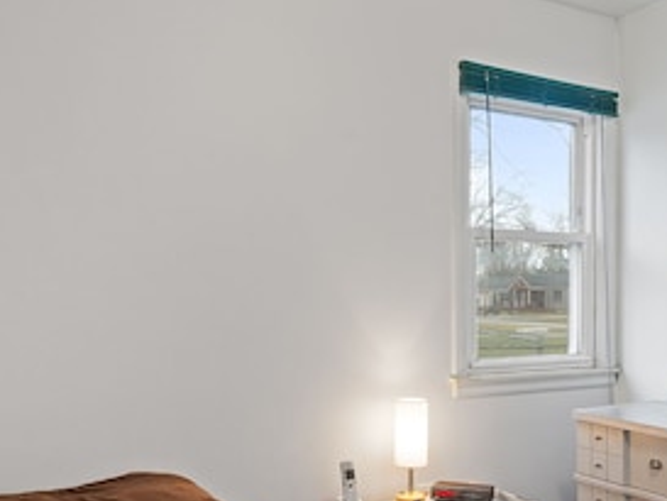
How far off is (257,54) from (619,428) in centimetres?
189

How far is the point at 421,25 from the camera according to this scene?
3048 mm

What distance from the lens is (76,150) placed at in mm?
2435

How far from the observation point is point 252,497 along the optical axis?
8.49ft

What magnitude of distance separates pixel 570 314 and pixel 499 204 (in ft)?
2.16

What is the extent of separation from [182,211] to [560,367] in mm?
1792

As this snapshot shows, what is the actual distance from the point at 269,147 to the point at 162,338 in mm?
758

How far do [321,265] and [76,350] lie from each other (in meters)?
0.87

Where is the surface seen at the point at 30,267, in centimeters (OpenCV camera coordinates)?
(-88, 6, 235)

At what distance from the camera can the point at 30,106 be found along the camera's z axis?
2.39 m

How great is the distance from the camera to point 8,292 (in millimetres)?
2316

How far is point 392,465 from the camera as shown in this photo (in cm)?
284

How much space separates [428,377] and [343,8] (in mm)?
1451

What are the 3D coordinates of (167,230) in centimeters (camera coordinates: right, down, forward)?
(-53, -6, 254)

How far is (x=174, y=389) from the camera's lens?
2.50m

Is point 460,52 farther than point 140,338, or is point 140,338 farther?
point 460,52

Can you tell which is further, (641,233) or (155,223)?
(641,233)

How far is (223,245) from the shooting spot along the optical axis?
8.60ft

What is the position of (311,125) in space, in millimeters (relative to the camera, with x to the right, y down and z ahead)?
(-66, -447, 2802)

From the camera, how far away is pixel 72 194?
2419 mm

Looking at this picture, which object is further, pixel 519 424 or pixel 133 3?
pixel 519 424
